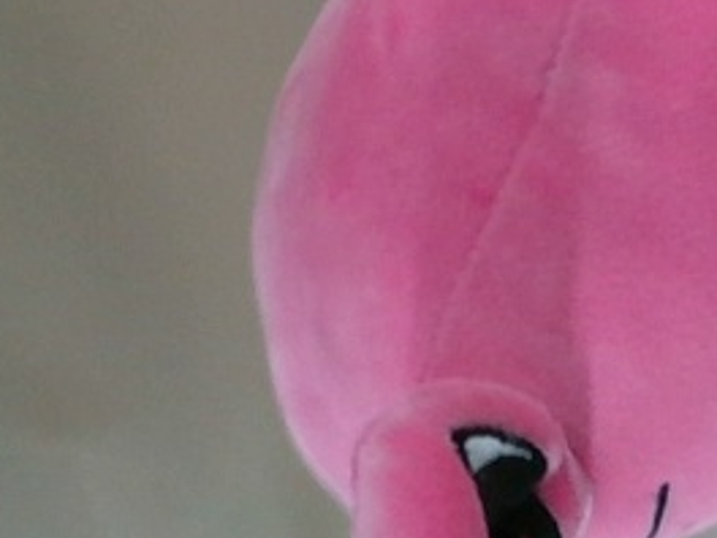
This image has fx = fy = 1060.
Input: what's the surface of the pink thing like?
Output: soft, short fuzzy fabric
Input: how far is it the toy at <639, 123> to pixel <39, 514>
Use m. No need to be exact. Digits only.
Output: 0.73
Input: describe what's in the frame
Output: A close-up of part of a pink plush toy with black and white details near the bottom, against a plain blurry grey-brown background.
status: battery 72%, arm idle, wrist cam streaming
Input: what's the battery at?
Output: The battery is at 72%.
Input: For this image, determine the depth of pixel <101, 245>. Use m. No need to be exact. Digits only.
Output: 0.57
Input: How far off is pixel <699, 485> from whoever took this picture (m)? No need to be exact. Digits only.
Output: 0.17
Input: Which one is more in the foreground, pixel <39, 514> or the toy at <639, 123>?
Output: toy at <639, 123>
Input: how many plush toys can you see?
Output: There is one plush toy.
